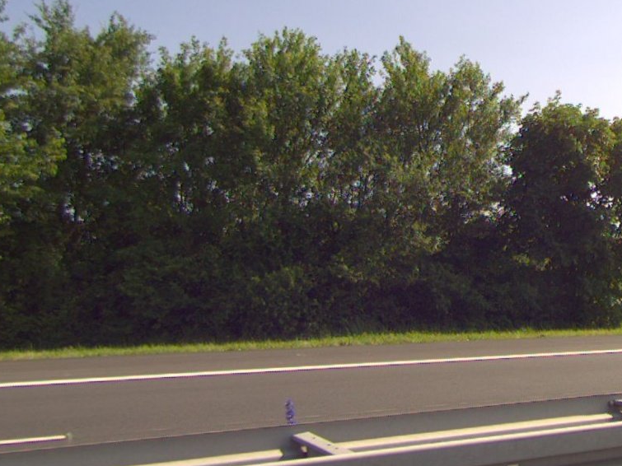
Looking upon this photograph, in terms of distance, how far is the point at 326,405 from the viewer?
926cm

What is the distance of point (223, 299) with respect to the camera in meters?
19.7

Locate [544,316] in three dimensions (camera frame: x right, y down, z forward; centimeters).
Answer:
(652, 225, 2200)

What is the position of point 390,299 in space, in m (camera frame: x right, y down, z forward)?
(2.12, 1.68, 21.23)

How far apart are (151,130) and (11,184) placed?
391 centimetres

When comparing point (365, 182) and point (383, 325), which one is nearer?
point (383, 325)

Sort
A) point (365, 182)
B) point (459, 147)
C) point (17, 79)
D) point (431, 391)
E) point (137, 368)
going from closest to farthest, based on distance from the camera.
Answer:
point (431, 391) < point (137, 368) < point (459, 147) < point (365, 182) < point (17, 79)

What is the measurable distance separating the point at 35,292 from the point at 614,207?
17.4 metres

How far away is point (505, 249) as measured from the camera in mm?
22475

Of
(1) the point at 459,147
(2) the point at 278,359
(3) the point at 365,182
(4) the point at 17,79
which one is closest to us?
(2) the point at 278,359

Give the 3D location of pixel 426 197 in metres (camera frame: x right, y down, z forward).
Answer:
(3.13, -0.92, 21.69)

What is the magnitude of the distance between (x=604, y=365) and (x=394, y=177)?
30.1 feet

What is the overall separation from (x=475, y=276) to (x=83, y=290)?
35.7ft

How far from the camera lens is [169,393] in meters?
10.1

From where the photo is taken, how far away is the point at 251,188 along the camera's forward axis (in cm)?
2192

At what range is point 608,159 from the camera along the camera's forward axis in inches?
864

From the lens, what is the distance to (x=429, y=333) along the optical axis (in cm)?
1691

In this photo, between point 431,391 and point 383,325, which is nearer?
point 431,391

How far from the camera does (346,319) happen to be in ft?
66.6

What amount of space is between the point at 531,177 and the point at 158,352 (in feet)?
40.1

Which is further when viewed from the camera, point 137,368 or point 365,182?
point 365,182

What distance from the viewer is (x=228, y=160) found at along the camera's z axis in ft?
75.3

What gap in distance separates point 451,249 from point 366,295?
2.79m
